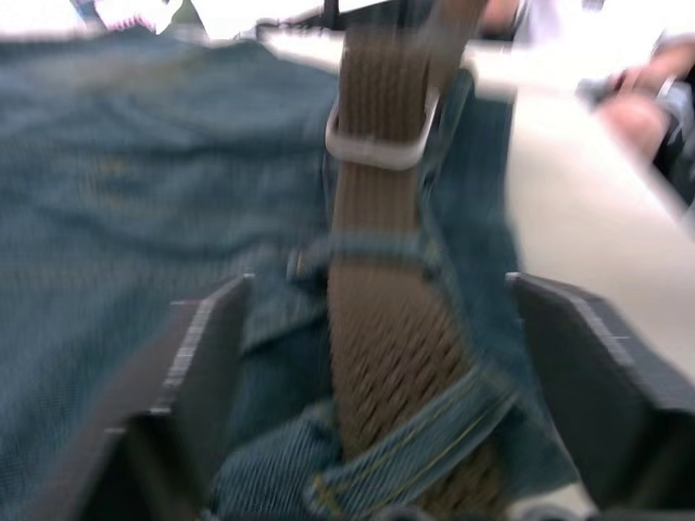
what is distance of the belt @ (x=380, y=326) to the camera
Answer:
4.0 inches
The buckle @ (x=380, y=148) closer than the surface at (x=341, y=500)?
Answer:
no
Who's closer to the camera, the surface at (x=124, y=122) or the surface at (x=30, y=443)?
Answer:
the surface at (x=30, y=443)
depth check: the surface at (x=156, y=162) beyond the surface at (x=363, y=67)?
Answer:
yes
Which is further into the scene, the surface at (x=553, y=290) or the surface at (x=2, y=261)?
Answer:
the surface at (x=2, y=261)
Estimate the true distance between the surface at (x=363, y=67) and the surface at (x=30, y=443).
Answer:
6.5 inches
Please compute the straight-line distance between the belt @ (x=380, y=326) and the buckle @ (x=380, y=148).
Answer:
3.9 inches
